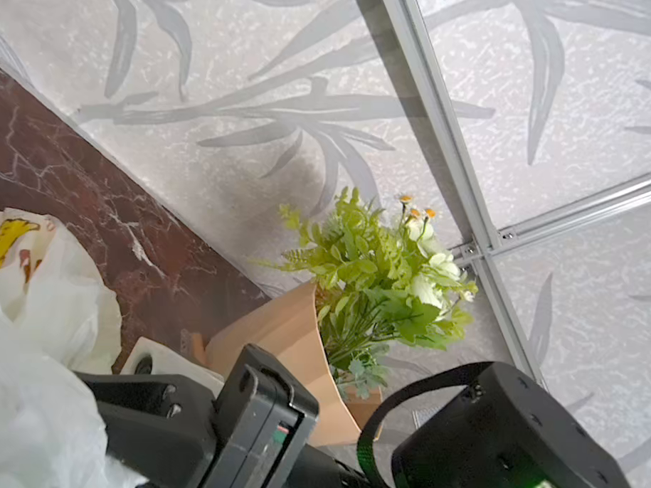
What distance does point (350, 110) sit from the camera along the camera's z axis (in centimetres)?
67.5

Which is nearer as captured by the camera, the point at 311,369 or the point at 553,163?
the point at 311,369

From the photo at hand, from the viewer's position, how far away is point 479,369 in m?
0.21

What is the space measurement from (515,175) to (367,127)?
27.4 cm

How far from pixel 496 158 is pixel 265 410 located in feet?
2.34

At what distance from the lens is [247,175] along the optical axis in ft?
2.37

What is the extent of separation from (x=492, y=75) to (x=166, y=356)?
572mm

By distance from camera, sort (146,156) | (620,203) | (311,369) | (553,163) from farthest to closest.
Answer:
(620,203) → (553,163) → (146,156) → (311,369)

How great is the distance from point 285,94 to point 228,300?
313mm

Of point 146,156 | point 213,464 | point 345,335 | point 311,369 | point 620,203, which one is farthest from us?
point 620,203

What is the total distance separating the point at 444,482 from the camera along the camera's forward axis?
0.19 meters

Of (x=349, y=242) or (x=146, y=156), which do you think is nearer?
(x=349, y=242)

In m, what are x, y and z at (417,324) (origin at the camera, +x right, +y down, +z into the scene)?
(0.088, 0.079, 0.523)

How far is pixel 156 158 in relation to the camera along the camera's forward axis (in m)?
0.66

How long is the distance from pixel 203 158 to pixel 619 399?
2.219 ft

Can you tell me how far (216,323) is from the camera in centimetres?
69.5

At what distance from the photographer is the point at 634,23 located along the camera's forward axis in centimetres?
66.4

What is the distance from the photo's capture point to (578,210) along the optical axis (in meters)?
0.91

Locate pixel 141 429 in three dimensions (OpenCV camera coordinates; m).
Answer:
(-0.062, 0.059, 0.150)

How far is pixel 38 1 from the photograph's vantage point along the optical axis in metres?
0.46

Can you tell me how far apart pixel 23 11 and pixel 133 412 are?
0.50 meters

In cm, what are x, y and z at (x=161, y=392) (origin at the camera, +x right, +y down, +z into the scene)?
(-6.9, 5.8, 18.9)
